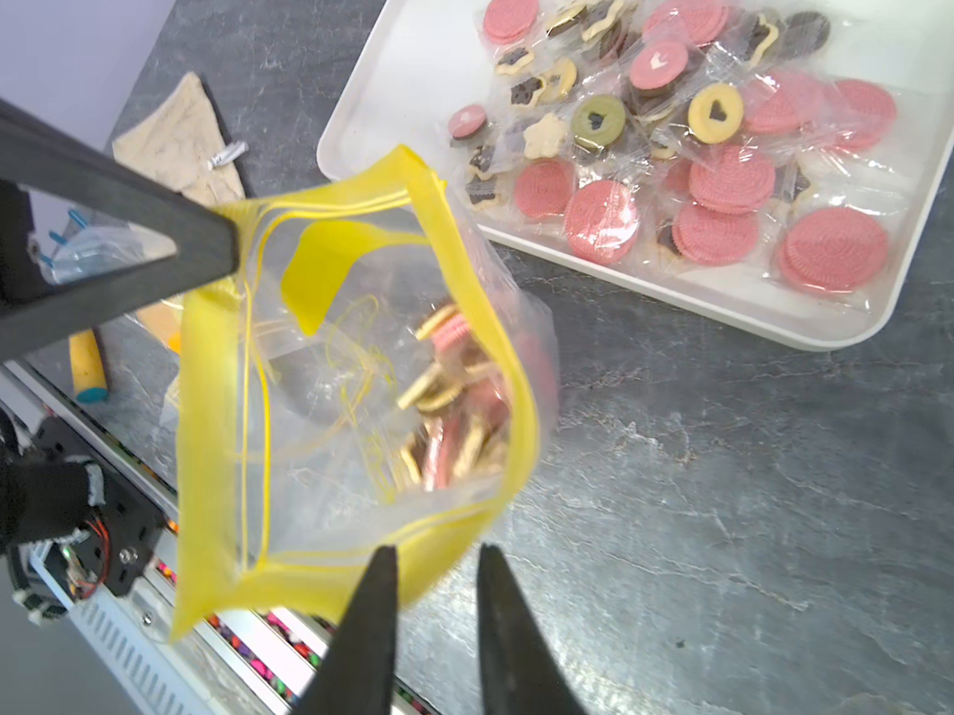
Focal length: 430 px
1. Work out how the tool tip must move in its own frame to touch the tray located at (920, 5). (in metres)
You'd move 0.284 meters right, 0.133 meters up and 0.244 meters forward.
